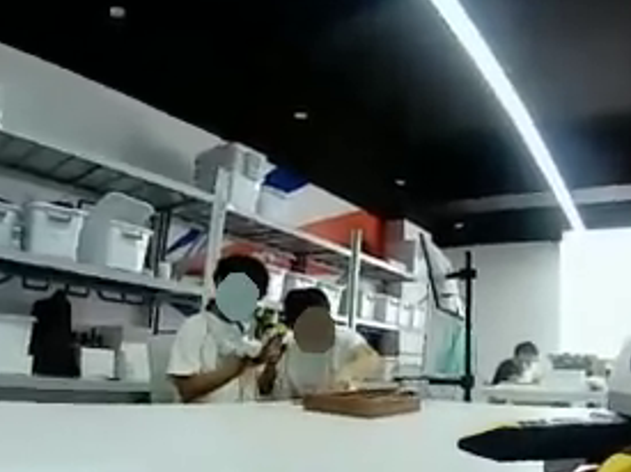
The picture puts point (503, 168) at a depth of 4.57 meters.
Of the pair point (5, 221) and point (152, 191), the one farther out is point (152, 191).
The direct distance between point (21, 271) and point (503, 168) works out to 4.23 meters.
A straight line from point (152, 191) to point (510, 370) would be 3.48 meters long.
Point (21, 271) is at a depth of 2.42 meters.
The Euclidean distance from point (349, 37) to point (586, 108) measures 1.96 meters.
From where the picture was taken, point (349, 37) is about 2.90 meters away.
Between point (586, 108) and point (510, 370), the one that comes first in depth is point (586, 108).
